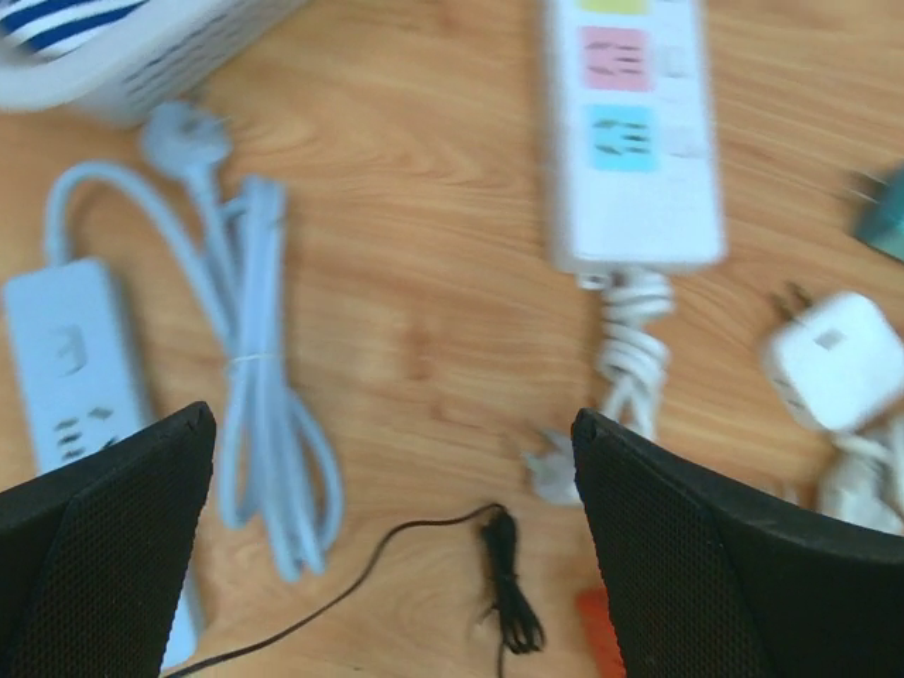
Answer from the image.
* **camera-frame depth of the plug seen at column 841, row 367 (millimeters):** 303
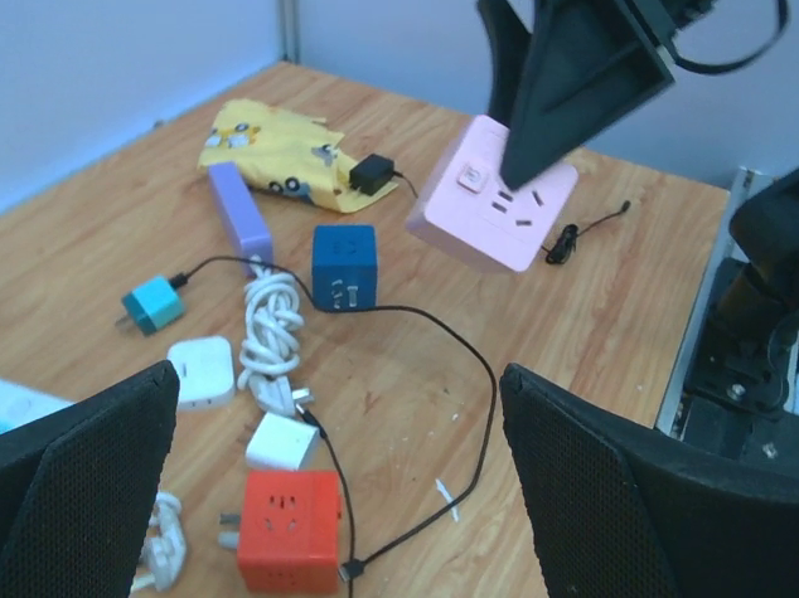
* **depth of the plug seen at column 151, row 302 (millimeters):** 499
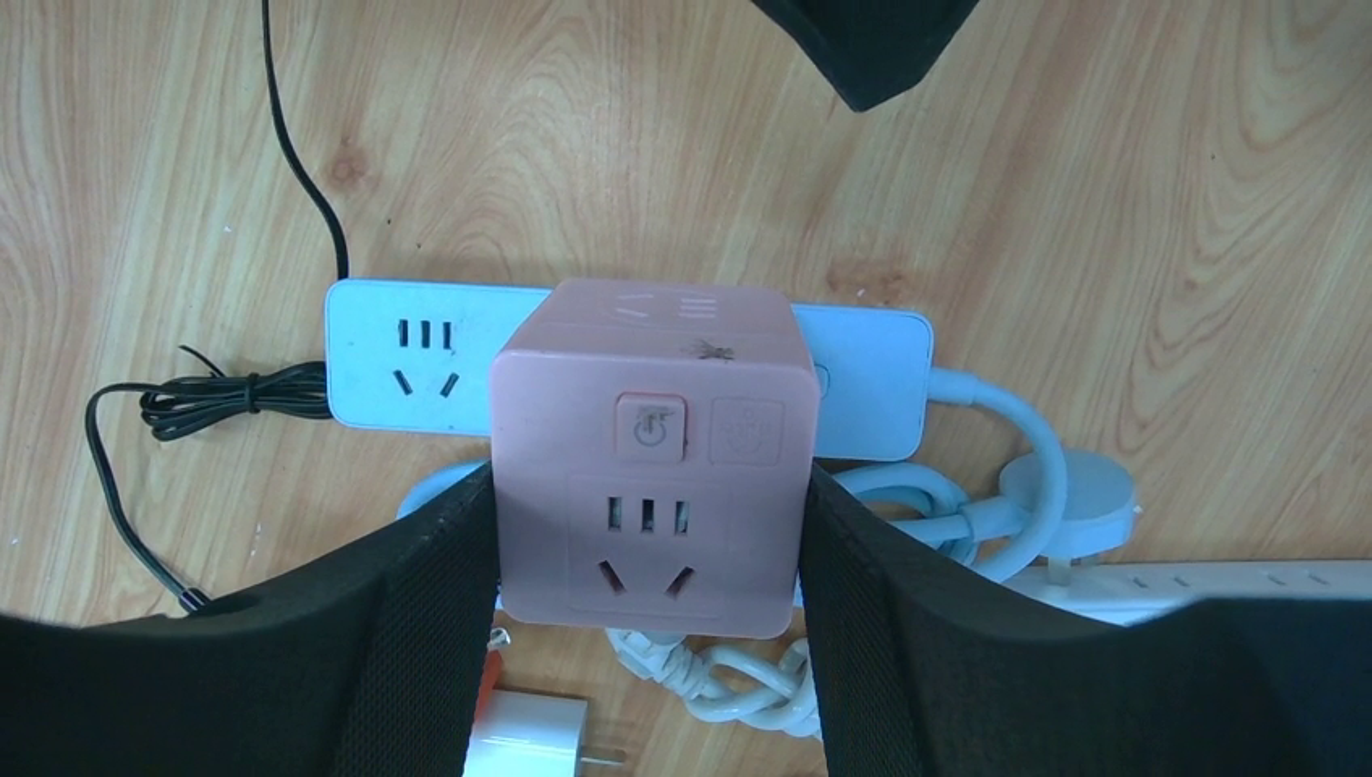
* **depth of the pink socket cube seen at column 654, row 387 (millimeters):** 125
